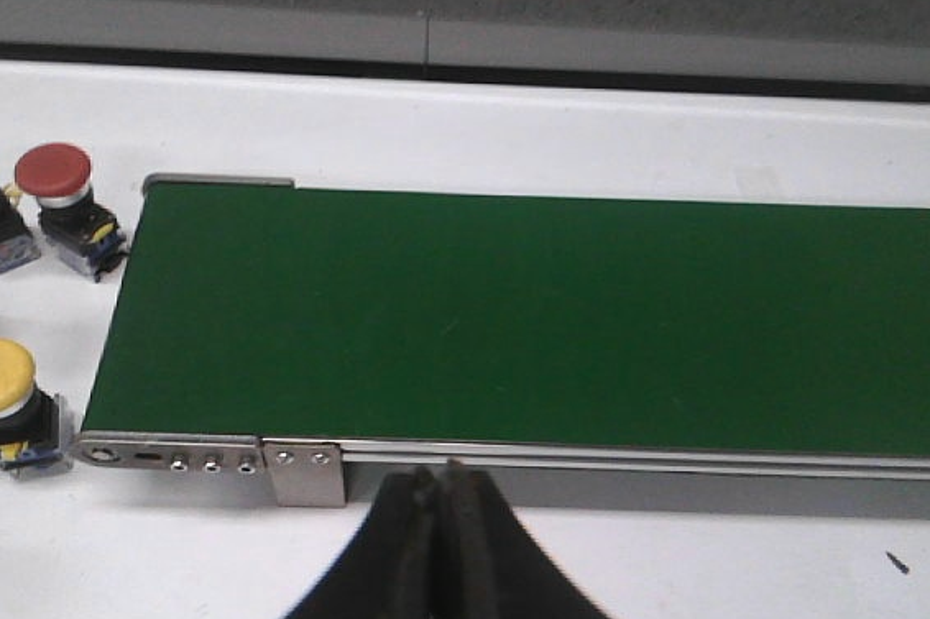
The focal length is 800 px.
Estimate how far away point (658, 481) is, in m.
0.419
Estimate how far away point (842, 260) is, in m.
0.419
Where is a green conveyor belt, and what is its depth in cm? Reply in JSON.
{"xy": [322, 314], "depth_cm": 38.3}
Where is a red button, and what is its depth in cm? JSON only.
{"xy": [51, 169], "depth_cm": 41.7}
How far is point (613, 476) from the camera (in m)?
0.420
